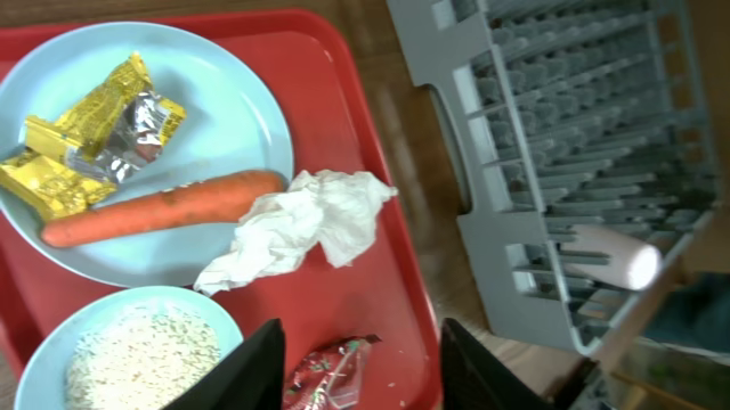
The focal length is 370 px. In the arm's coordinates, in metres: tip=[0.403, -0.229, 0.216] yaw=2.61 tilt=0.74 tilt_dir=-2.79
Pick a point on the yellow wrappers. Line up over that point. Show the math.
Yellow wrappers: pixel (51, 180)
Going straight down, the gripper lands at: (230, 275)
Error right in the image ≈ -0.104 m
Error up in the image ≈ 0.059 m
Image right, in the arm's axes = (cos(yaw), sin(yaw)) = (cos(2.61), sin(2.61)) = (-0.862, 0.507)
Image up, in the arm's axes = (-sin(yaw), cos(yaw)) = (-0.507, -0.862)
Move = error right * image right + error up * image up = -0.104 * (-0.862, 0.507) + 0.059 * (-0.507, -0.862) = (0.060, -0.104) m
Goal = tip + move = (0.403, -0.229) + (0.060, -0.104) = (0.463, -0.333) m
Length of the move = sqrt(0.060^2 + (-0.104)^2) = 0.120 m
Lined up before the move (within 0.02 m)? 0.120 >= 0.02, so no
